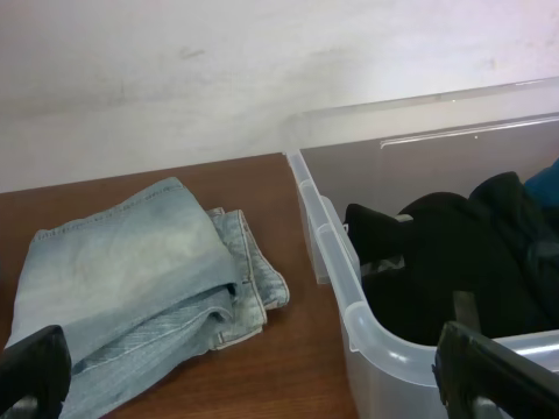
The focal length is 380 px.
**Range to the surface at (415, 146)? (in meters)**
Its depth is about 0.374 meters.

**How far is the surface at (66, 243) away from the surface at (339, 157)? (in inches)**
About 11.6 inches.

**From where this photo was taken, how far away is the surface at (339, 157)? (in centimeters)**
Somewhere near 37.2 centimeters.

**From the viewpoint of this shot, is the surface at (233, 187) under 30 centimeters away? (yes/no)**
no

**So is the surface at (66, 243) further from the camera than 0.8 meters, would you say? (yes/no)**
no

